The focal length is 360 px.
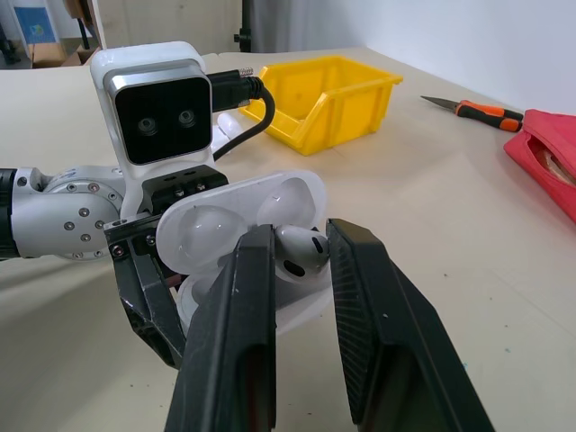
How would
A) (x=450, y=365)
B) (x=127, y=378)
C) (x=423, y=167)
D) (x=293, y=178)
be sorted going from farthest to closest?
(x=423, y=167)
(x=127, y=378)
(x=293, y=178)
(x=450, y=365)

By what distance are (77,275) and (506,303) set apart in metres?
0.310

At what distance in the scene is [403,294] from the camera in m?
0.067

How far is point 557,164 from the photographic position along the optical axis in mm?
386

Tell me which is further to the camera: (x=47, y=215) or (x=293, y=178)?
(x=47, y=215)

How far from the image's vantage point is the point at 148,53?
14.5cm

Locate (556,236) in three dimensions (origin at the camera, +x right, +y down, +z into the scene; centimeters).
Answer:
(25.4, 1.9, 32.4)

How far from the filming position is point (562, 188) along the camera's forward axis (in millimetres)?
359

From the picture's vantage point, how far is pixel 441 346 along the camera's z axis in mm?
60

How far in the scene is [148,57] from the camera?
0.144m

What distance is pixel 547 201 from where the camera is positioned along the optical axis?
0.368 m

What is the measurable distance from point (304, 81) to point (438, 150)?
197 millimetres

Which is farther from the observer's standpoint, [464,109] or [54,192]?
[464,109]

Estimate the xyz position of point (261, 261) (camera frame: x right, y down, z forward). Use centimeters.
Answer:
(-0.4, 0.9, 7.4)

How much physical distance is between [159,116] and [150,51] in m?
0.027

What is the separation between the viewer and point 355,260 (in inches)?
2.85

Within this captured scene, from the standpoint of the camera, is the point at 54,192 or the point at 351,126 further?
the point at 351,126

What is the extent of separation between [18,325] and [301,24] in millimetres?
1090

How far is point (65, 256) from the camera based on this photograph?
219 millimetres

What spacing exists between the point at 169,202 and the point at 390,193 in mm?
263

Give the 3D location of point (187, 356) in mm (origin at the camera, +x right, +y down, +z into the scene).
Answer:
(-16, 24, 60)

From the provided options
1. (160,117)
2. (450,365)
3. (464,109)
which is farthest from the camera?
(464,109)

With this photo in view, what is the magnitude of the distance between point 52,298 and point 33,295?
0.53 inches
